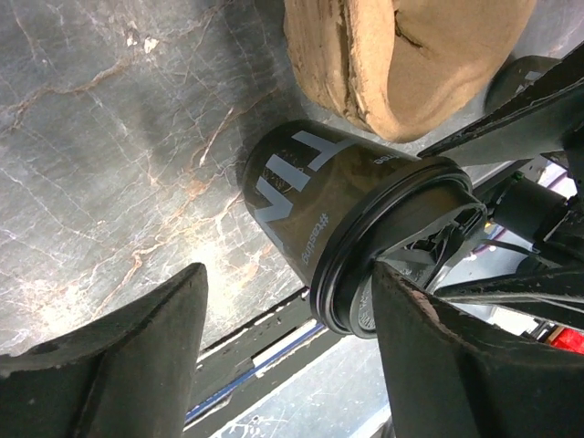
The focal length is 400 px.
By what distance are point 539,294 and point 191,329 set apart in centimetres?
13.0

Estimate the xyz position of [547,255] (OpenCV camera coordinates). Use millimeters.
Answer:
(270, 39, 413)

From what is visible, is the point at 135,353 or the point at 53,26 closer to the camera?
the point at 135,353

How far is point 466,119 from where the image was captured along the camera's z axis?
1.122 ft

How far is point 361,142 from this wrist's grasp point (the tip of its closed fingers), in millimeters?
71

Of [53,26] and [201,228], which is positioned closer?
[53,26]

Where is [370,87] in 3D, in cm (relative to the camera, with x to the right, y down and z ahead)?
(2.5, -4.3, 12.9)

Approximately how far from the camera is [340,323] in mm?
161

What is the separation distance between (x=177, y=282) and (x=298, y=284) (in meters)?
0.206

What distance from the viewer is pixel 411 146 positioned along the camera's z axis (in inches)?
12.24

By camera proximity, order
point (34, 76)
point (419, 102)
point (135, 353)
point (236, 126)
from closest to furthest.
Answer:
point (135, 353)
point (34, 76)
point (419, 102)
point (236, 126)

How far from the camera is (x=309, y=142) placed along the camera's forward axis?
19.1 cm

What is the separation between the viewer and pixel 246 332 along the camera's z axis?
309 mm

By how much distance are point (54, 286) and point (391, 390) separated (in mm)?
160

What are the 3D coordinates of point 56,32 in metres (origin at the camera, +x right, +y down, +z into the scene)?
(-0.082, -0.065, 0.136)

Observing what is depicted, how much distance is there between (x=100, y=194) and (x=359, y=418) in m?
0.604

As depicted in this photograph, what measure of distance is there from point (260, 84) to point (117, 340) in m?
0.151

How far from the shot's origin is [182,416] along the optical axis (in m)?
0.114

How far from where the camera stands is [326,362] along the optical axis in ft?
1.410

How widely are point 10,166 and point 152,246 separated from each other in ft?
0.253

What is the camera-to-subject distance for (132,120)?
0.168 m

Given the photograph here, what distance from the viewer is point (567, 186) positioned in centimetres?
55.7

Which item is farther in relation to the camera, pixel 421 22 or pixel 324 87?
pixel 421 22

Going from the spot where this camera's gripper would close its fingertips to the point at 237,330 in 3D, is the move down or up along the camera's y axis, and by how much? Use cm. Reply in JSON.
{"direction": "down", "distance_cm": 6.7}

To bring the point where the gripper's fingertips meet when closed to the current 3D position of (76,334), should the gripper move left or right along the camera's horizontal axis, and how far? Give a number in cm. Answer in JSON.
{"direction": "left", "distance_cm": 4.4}

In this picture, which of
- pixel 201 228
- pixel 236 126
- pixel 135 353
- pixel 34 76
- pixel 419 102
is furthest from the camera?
pixel 201 228

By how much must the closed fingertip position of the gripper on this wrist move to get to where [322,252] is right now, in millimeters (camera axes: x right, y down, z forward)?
(14, -6, 8)
